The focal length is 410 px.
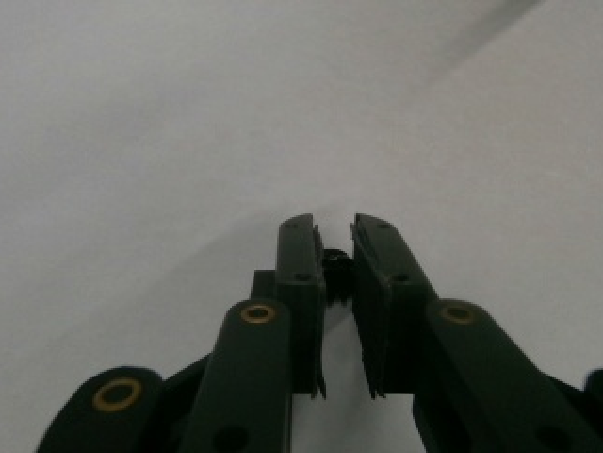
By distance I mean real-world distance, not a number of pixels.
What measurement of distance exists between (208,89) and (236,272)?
0.210 ft

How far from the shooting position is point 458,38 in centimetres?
16.2

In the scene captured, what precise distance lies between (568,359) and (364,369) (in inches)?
2.33

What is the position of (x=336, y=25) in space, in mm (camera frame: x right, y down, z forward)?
(13, -76, 155)

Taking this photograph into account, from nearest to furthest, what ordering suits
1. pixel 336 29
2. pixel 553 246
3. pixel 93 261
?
pixel 93 261
pixel 553 246
pixel 336 29

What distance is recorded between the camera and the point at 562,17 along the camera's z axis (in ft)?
0.577

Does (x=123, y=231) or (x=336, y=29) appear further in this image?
(x=336, y=29)

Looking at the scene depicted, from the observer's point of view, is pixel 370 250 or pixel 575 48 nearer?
pixel 370 250

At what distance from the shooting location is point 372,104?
0.142 meters

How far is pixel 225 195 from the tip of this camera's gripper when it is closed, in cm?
3.4

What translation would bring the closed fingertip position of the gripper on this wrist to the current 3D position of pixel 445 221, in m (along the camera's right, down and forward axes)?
(0.037, -0.009, 0.013)

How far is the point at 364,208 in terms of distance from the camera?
4.90 inches

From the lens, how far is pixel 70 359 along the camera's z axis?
97 mm

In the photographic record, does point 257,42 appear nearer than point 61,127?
No

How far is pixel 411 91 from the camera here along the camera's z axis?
0.147 m

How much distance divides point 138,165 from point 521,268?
119mm

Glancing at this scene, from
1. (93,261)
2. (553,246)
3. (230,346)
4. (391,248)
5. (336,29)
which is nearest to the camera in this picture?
(230,346)

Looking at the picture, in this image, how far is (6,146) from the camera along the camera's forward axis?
4.60 inches

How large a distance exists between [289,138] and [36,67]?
0.085 meters

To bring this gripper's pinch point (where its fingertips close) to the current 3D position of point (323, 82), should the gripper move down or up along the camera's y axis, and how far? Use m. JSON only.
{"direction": "up", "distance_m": 0.058}

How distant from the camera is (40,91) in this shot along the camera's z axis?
126mm

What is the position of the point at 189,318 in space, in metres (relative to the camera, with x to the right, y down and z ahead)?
(-0.029, 0.024, 0.105)

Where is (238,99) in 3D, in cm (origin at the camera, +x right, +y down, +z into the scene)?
(-2.1, -4.2, 13.5)

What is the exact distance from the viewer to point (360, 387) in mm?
104

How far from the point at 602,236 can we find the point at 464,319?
95 mm

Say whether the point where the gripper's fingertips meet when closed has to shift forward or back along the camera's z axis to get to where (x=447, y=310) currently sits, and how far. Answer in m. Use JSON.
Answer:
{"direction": "back", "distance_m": 0.043}

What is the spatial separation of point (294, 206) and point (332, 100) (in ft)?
0.141
